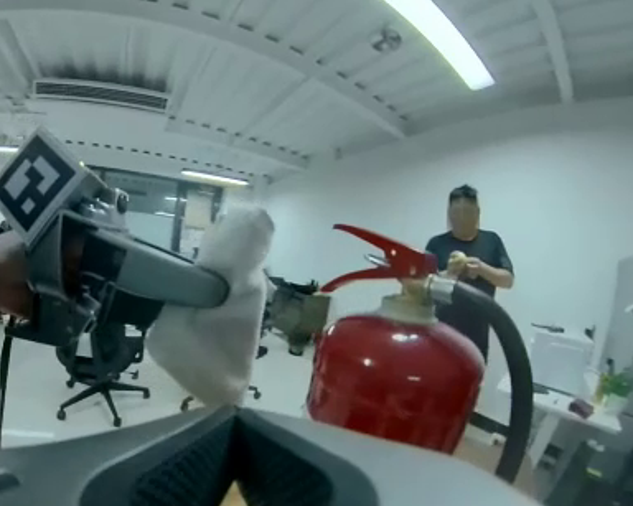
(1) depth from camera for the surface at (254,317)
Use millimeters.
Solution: Maybe 172 millimeters.
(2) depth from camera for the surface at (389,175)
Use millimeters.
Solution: Maybe 3079 millimeters.
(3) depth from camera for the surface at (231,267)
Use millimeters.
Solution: Maybe 167 millimeters.
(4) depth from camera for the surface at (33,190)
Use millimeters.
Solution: Maybe 88 millimeters.
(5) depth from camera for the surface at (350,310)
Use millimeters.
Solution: Maybe 3258 millimeters.
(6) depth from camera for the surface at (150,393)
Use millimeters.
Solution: Maybe 1467 millimeters.
